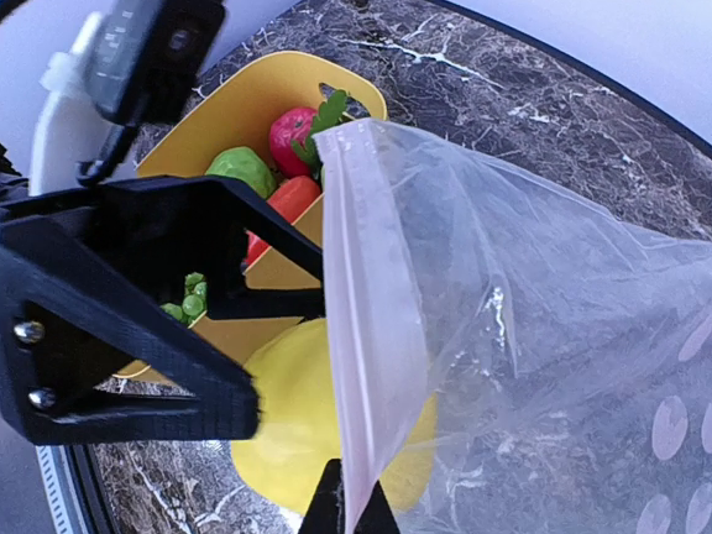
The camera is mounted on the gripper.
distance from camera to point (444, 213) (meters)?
approximately 0.322 m
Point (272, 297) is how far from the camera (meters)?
approximately 0.183 m
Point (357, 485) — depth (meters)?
approximately 0.078 m
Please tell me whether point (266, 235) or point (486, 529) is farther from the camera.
point (486, 529)
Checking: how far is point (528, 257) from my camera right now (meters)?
approximately 0.311 m
